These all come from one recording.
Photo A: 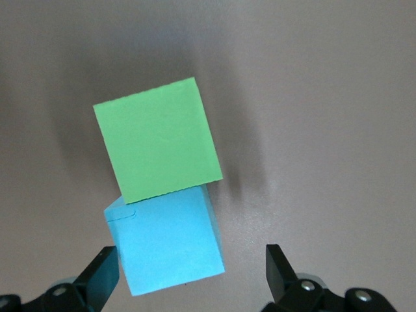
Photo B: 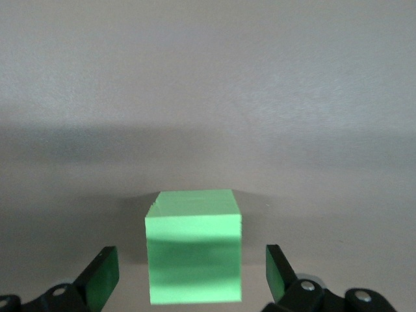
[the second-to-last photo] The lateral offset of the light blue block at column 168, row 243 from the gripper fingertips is 14 mm to the left.
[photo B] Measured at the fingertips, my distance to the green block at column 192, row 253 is 5 mm.
